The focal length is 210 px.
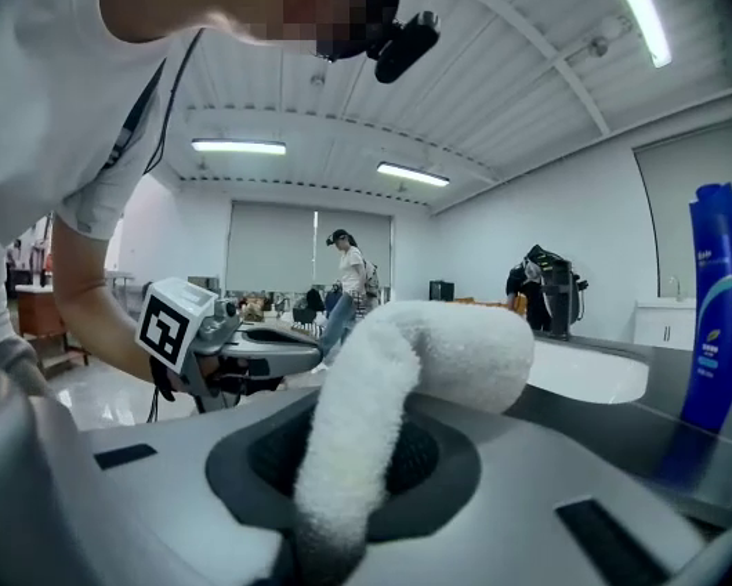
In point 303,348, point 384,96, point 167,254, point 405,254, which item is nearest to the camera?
point 303,348

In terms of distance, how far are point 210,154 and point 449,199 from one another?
4.830m

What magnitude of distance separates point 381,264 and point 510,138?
3494 millimetres

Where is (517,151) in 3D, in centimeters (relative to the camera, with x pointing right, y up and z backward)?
(247.2, 219.4, -256.3)

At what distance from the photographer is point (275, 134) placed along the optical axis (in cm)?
230.0

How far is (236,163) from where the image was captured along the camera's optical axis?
289.9 cm

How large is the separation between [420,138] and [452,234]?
2493 mm

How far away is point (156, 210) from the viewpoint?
2.828 metres

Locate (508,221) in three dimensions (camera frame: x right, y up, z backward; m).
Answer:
(2.603, 1.239, -3.311)

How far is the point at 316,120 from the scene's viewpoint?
216.0 centimetres

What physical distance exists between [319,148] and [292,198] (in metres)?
1.445

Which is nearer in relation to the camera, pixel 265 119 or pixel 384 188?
pixel 265 119

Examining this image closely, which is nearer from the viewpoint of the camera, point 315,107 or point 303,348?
point 303,348

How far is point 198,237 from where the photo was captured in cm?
330.5

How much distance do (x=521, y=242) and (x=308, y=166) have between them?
396.5 centimetres

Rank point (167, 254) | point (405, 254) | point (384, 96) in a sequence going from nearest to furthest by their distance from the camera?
point (384, 96) < point (167, 254) < point (405, 254)

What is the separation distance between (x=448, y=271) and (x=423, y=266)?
608mm

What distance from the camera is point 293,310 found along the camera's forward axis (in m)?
3.765

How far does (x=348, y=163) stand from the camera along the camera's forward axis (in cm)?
327.5

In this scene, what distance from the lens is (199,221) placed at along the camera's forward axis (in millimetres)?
3288

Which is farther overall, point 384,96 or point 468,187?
point 468,187

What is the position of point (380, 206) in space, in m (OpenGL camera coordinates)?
(0.357, 1.991, -4.613)

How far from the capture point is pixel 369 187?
417.6 cm
